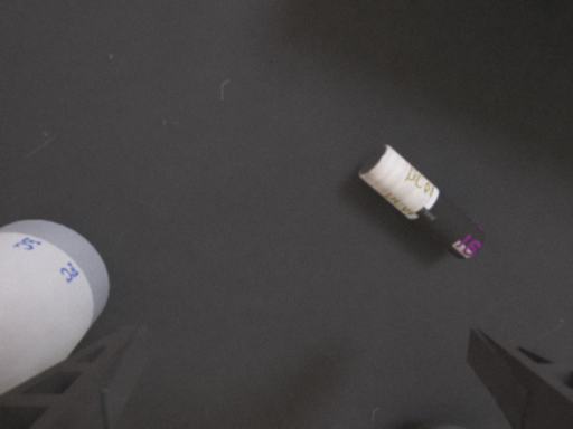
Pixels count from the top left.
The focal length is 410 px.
How far does the arm still need to advance before the fingertips are even with the battery (meters)? No need to be exact. Number only. Answer: 0.03
Measure the sideways offset of the battery from the jaws. Use meters. No need to be exact. Answer: right 0.04
How much more must the gripper move forward for its fingers to be level with pixel column 312, row 26 (meters)? No need to be exact. Number only. Answer: 0.04
whats the distance gripper tips -> pixel column 247, row 108
Use meters. No need to be exact. Number only. Answer: 0.08
State whether pixel column 208, row 169 appears left or right of the gripper. Answer: left
If the end effector travels 0.02 meters straight along where it's pointed, does it stop short of pixel column 208, row 169? Answer: yes
